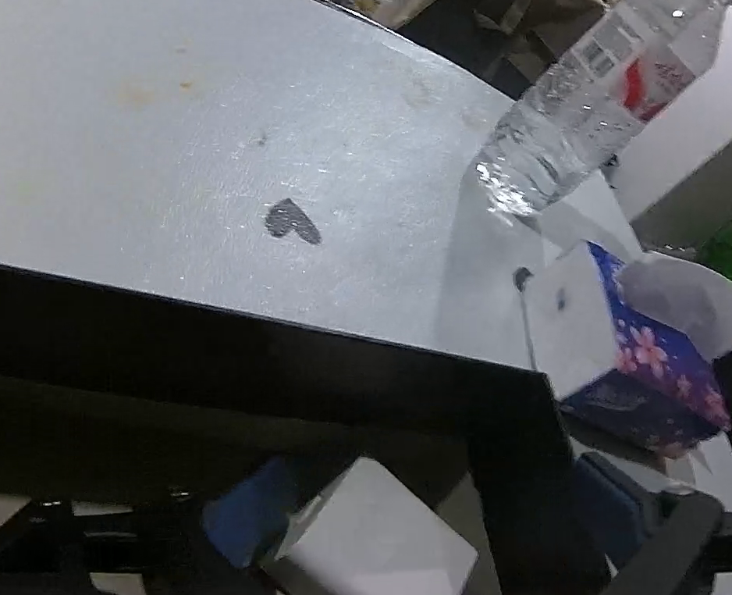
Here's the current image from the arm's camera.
Camera-to-spot at pixel (374, 26) range, in inches?
17.3 inches

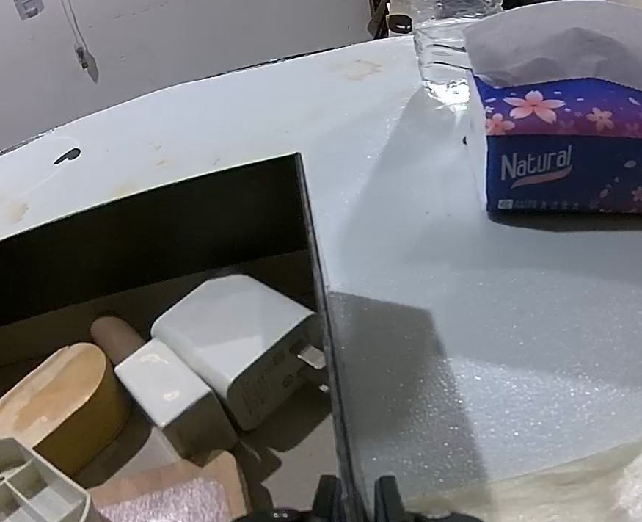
Camera-to-spot at pixel (629, 436) range, in inches?
6.2 inches

